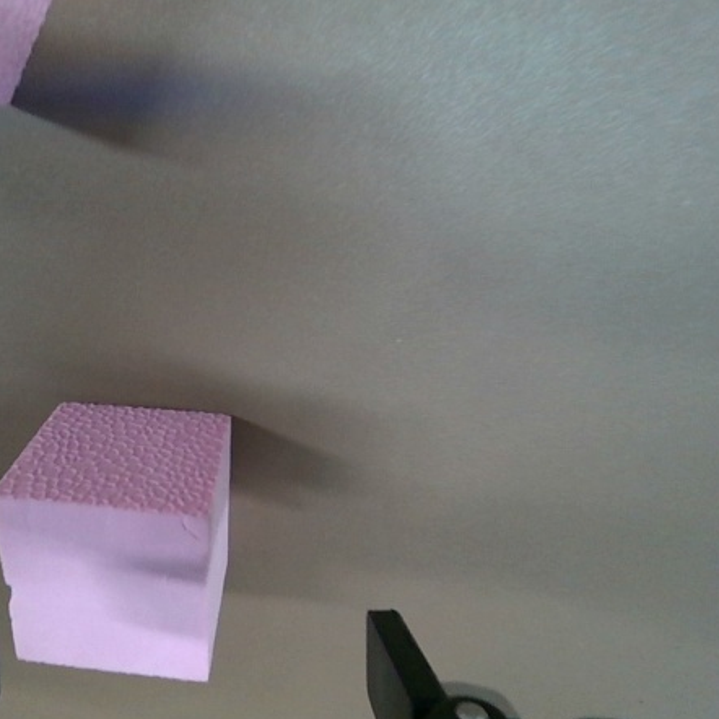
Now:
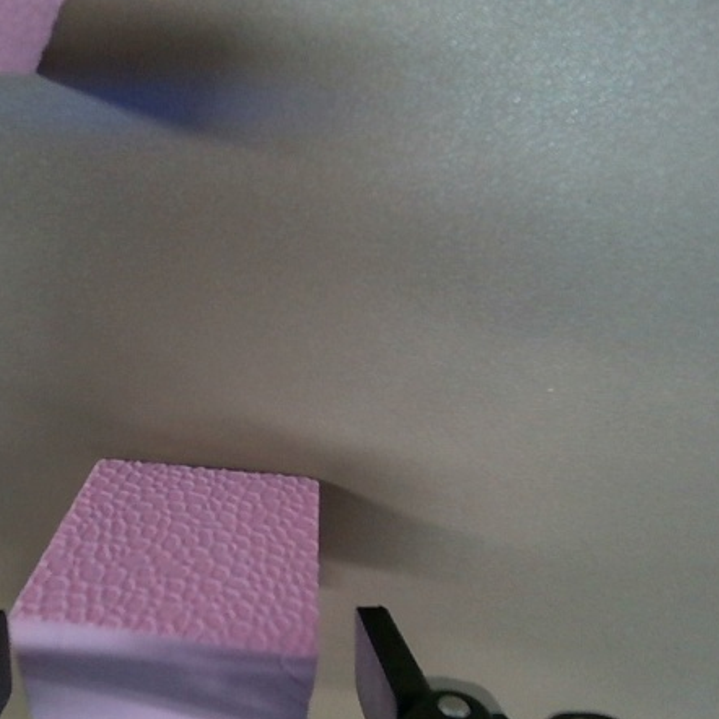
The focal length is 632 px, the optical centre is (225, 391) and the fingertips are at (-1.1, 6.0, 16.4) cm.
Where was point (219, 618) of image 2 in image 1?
[142, 496]
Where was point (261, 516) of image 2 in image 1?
[182, 438]
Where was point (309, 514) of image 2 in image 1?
[219, 437]
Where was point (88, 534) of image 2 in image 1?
[49, 449]
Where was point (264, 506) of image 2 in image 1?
[185, 432]
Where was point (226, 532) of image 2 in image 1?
[154, 447]
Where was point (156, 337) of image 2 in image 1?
[104, 304]
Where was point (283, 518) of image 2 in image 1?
[199, 439]
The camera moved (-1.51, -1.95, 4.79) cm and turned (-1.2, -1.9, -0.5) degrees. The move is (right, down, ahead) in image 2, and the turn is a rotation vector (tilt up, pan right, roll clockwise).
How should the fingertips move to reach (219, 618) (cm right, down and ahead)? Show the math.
Same point in image 1: (142, 496)
Lens distortion: small
Without the rotation = (142, 496) rotated by (1.2, 1.9, 0.5) degrees = (163, 481)
Shift in y = 481 - 618 = -137 px
Pixels from centre = 481 - 391 = 90 px
Depth = (focal length × move down - pixels from centre × move ahead) / shift = (632 × (-1.95) - 90 × 4.79) / (-137) = (-1232.4 - 431.1) / (-137) = -1663.5 / (-137) = 12.1 cm
Right of the camera = (x - centre x) × depth / focal length = (219 - 225) × 12.1 / 632 = -0.1 cm
Down from the camera = (y - centre y) × depth / focal length = (618 - 391) × 12.1 / 632 = 4.3 cm
Offset = (right, down, depth) - fingertips = (-0.1, 4.3, 12.1) - (-1.1, 6.0, 16.4) = (1.0, -1.7, -4.3) cm
If I closed now, would that point be between the fingertips? no
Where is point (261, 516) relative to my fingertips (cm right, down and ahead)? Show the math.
Same point in image 1: (182, 438)
Lens distortion: small
Without the rotation = (182, 438) rotated by (1.2, 1.9, 0.5) degrees = (203, 424)
Shift in y = 424 - 516 = -92 px
Pixels from centre = 424 - 391 = 33 px
Depth = (focal length × move down - pixels from centre × move ahead) / shift = (632 × (-1.95) - 33 × 4.79) / (-92) = (-1232.4 - 158.07) / (-92) = -1390.47 / (-92) = 15.1 cm
Right of the camera = (x - centre x) × depth / focal length = (261 - 225) × 15.1 / 632 = 0.9 cm
Down from the camera = (y - centre y) × depth / focal length = (516 - 391) × 15.1 / 632 = 3.0 cm
Offset = (right, down, depth) - fingertips = (0.9, 3.0, 15.1) - (-1.1, 6.0, 16.4) = (2.0, -3.0, -1.3) cm
If I closed now, would that point be between the fingertips? no
